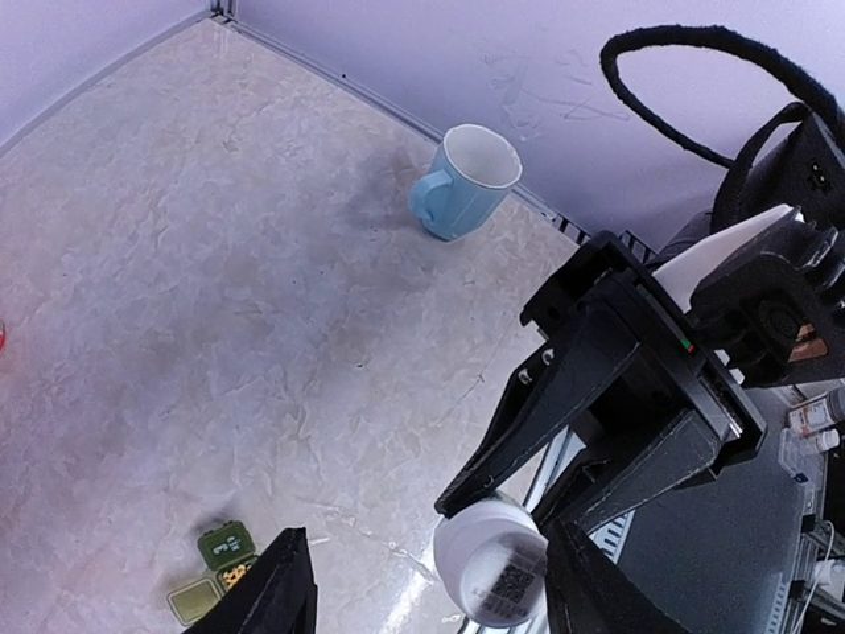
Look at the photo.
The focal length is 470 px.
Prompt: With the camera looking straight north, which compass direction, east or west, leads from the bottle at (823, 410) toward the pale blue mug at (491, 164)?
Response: West.

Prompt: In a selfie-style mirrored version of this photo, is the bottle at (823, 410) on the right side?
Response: No.

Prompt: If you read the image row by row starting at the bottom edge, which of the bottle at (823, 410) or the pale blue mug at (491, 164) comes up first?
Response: The bottle.

